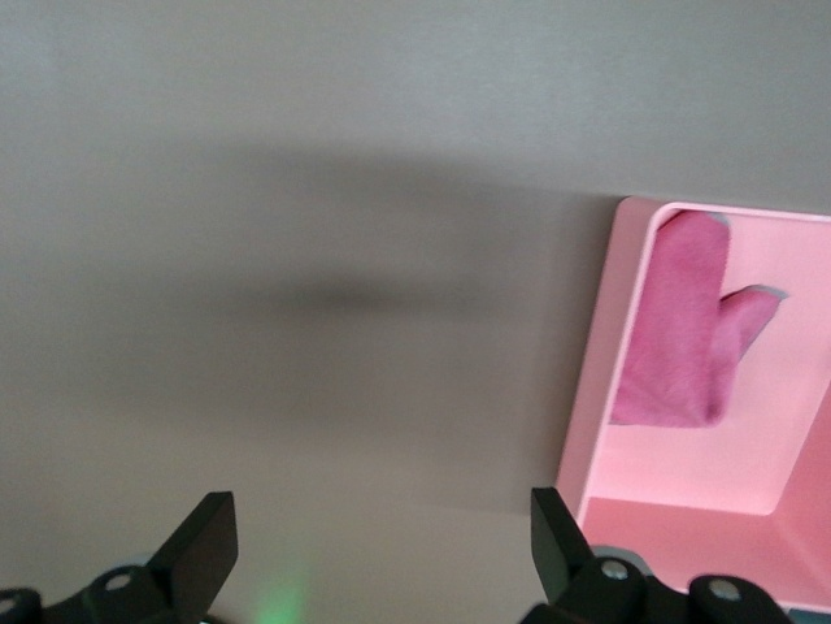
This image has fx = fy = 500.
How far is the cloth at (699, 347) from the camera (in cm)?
40.8
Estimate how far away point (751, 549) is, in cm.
46.4
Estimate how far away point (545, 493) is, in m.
0.143
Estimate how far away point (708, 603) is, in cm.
9.3
